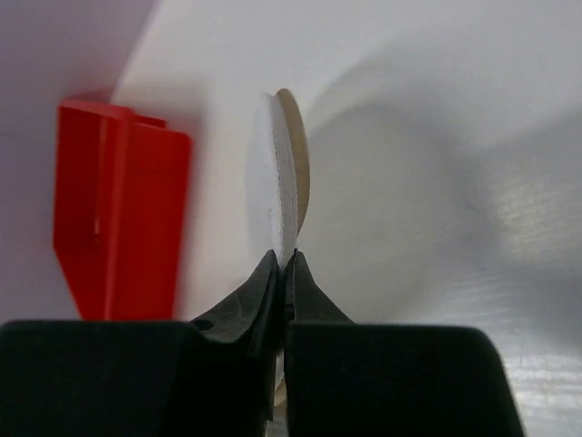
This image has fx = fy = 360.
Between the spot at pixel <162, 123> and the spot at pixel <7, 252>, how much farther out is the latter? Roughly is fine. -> Approximately 202 millimeters.
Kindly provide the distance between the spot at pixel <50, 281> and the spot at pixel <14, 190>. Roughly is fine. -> Approximately 195 millimeters.
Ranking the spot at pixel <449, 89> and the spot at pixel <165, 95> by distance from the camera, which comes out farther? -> The spot at pixel <165, 95>.
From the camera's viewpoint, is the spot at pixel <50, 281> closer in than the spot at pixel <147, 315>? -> No.
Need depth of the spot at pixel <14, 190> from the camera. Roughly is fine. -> Approximately 696 millimeters.
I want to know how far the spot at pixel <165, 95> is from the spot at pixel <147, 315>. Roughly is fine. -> Approximately 277 millimeters.
